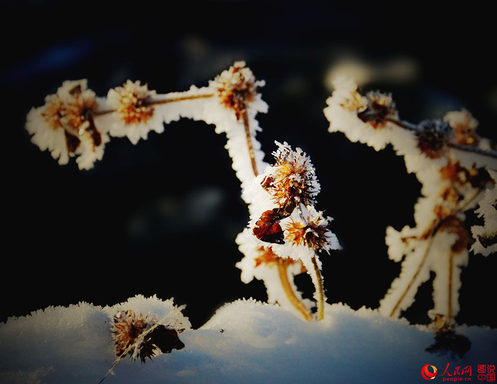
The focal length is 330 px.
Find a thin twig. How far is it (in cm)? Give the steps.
Position in the image: (415, 275)
Edges: (390, 317), (435, 233)
Span in pixels = sqrt((435 - 390)^2 + (317 - 233)^2) = 95 px
Real span ≈ 3.2 cm
Depth = focal length * real span / span in pixels = 330 * 3.2 / 95 = 11.1 cm
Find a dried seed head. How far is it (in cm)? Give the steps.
Position in the image: (142, 336)
Edges: (111, 329), (184, 345)
Span in pixels = sqrt((184 - 111)^2 + (345 - 329)^2) = 75 px
Real span ≈ 1.7 cm
Depth = focal length * real span / span in pixels = 330 * 1.7 / 75 = 7.5 cm
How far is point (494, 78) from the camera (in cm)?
12.1
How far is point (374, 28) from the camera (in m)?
0.12
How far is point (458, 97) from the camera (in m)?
0.12
